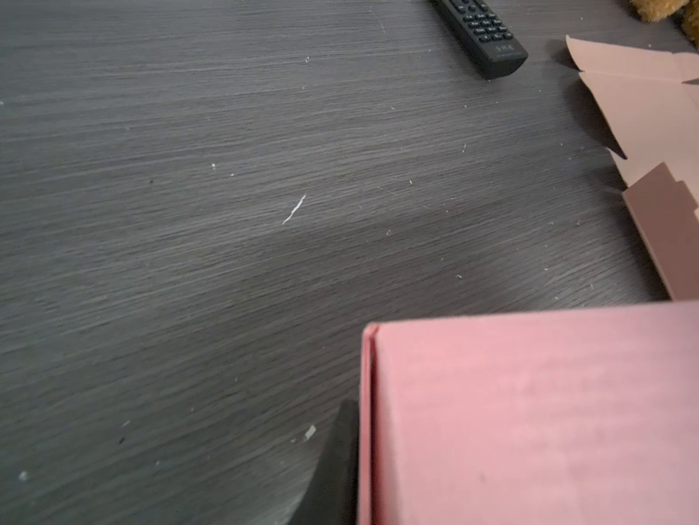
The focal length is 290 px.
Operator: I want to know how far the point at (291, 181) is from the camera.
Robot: roughly 192 millimeters
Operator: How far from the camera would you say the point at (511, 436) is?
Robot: roughly 53 millimeters
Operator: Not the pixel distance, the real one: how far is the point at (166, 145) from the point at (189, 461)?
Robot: roughly 164 millimeters
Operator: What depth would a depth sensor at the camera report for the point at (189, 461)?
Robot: roughly 141 millimeters
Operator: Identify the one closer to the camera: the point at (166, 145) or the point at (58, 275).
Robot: the point at (58, 275)
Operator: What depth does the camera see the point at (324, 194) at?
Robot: roughly 192 millimeters
